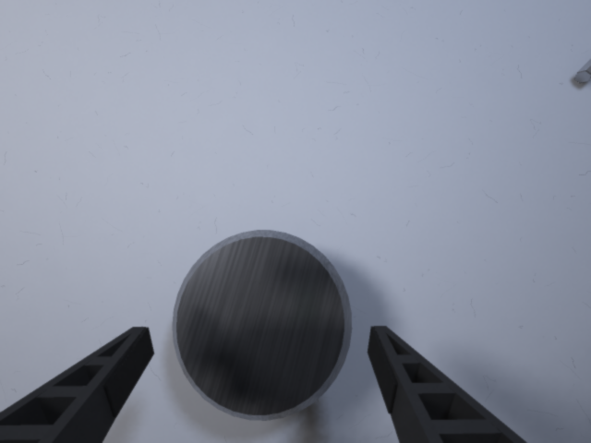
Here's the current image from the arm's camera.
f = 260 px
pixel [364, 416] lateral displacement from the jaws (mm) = 50 right
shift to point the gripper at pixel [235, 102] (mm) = 26 left and 91 up
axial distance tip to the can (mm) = 18
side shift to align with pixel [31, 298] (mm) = 149 left
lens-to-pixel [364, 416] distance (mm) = 140
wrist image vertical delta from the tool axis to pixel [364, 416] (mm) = 71 down
